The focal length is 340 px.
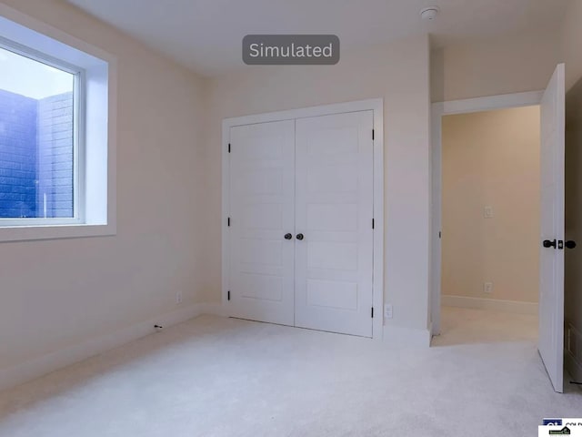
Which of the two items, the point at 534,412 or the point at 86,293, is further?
the point at 86,293

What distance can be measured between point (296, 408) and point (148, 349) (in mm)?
1452

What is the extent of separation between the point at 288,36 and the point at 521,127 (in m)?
2.85

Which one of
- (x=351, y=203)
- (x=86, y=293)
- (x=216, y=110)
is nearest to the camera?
(x=86, y=293)

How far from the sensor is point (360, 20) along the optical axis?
8.43 feet

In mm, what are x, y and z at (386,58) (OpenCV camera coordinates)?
(827, -1389, 2924)

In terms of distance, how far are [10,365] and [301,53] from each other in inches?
126

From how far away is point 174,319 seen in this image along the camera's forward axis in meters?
3.34

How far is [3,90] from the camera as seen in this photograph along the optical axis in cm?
227

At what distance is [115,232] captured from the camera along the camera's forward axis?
2744mm

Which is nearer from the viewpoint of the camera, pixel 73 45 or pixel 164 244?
pixel 73 45

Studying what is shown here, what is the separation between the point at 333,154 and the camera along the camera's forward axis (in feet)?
10.2

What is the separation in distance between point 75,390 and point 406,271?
249cm

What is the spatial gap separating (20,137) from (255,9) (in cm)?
190

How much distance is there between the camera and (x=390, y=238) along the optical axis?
2.91 meters

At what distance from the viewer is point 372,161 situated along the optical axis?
9.70ft

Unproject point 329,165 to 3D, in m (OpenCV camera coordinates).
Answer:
(0.36, -0.49, 3.12)

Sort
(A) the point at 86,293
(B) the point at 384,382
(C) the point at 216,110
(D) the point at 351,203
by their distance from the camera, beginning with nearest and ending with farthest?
(B) the point at 384,382
(A) the point at 86,293
(D) the point at 351,203
(C) the point at 216,110

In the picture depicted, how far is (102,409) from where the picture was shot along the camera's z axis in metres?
1.82

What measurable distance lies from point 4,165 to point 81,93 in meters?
0.85

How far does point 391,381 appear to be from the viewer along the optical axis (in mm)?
2150

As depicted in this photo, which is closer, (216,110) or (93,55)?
(93,55)

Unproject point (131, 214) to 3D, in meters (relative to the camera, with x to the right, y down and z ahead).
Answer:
(-1.38, -0.04, 2.91)
